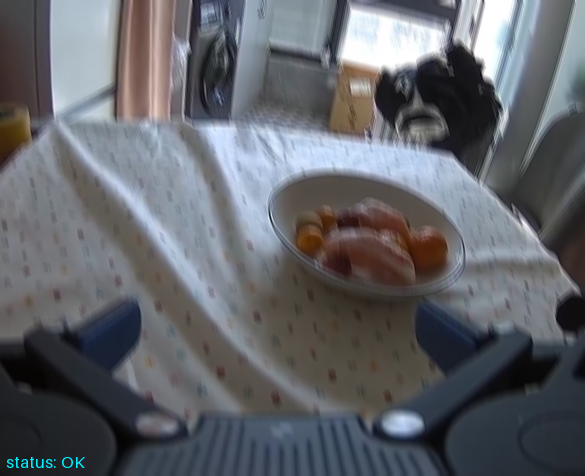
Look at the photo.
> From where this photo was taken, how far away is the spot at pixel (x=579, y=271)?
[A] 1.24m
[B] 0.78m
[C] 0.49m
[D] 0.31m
A
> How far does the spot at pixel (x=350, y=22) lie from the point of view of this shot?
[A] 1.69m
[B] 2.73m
B
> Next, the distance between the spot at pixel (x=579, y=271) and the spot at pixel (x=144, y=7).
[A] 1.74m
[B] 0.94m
A
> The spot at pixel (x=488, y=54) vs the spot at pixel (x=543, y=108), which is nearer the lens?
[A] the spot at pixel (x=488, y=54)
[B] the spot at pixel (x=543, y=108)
B
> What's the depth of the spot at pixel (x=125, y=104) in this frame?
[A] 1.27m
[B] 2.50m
A
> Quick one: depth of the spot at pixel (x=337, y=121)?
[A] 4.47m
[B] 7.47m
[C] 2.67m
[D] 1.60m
C
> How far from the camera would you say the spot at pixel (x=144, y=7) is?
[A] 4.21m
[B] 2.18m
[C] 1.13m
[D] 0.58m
C
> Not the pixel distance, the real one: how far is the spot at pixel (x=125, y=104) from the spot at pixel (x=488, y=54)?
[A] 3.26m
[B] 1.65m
B
